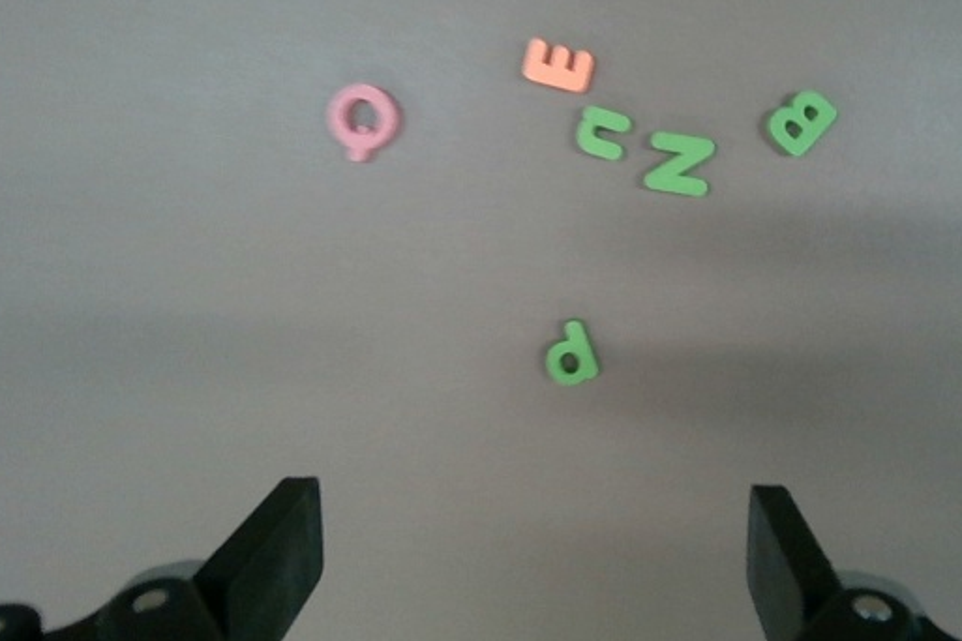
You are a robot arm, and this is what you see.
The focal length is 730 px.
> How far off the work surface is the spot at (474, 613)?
0.000 metres
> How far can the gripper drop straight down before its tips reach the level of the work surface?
0.225 metres
